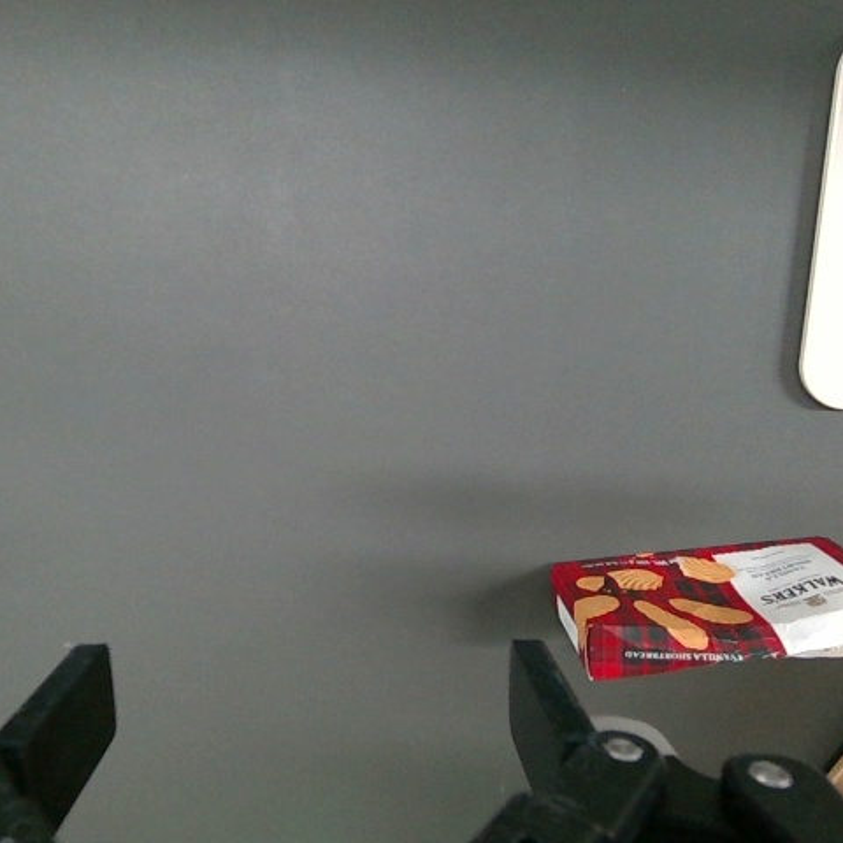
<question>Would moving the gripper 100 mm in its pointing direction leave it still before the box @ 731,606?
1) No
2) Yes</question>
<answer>2</answer>
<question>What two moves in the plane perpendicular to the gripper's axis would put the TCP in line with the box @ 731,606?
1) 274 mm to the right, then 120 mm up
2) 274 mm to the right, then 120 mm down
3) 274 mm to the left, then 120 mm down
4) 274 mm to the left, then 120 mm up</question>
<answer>2</answer>
